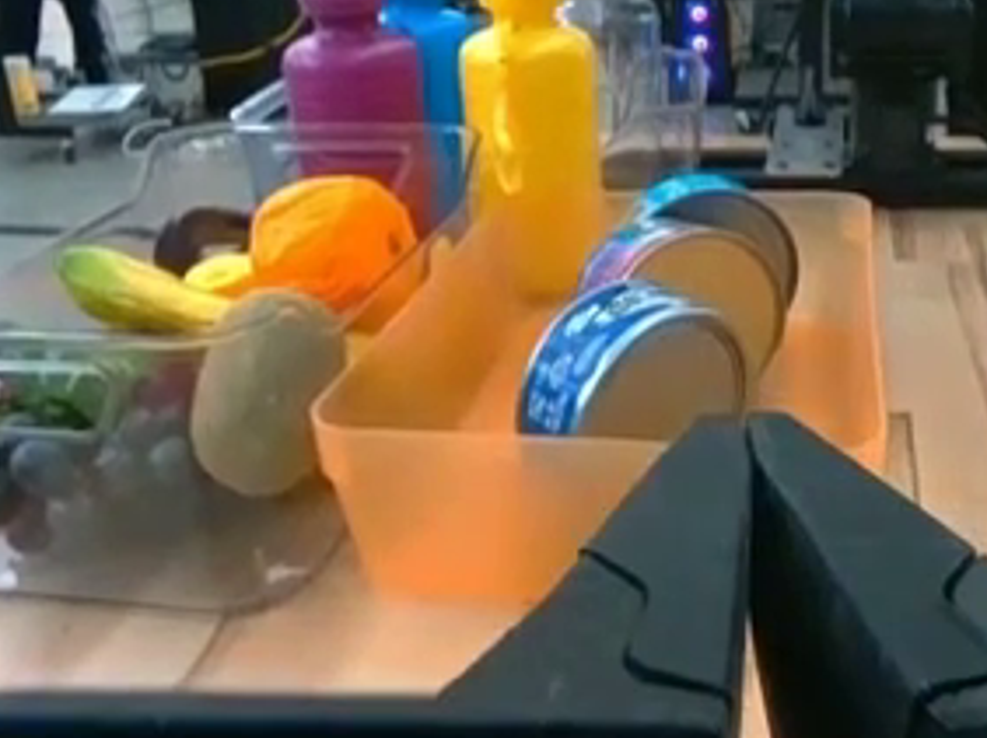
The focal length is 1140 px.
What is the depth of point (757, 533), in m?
0.089
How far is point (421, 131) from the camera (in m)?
0.564
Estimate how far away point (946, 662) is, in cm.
6.1
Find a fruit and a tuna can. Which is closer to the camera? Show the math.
Fruit: at (124, 292), depth ≈ 43.7 cm
Tuna can: at (698, 197), depth ≈ 50.7 cm
Comparison: 43.7 < 50.7
Closer: fruit
